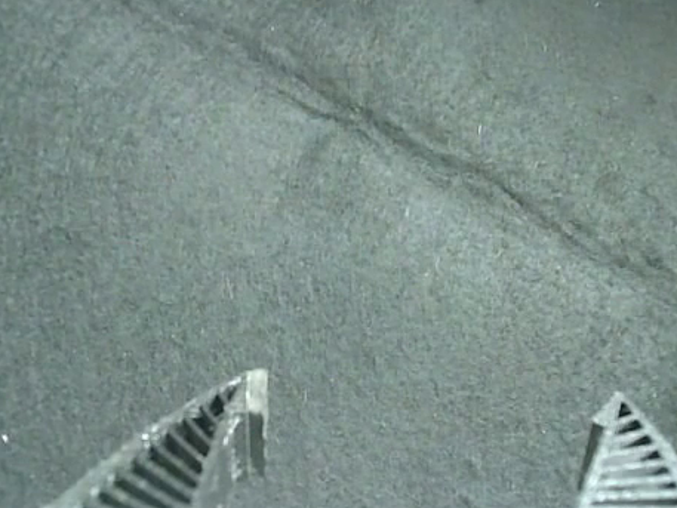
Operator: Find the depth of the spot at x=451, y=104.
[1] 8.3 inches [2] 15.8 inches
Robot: 1
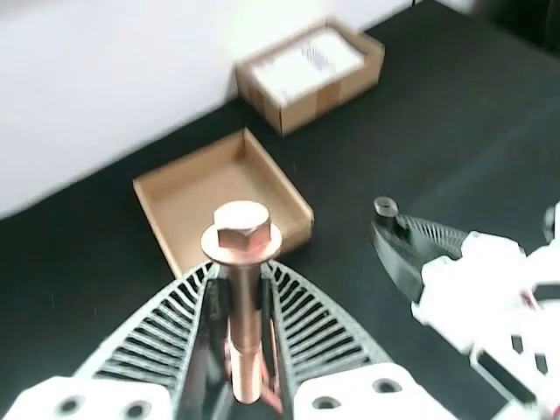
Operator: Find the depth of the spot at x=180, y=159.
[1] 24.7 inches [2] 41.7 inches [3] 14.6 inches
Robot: 1
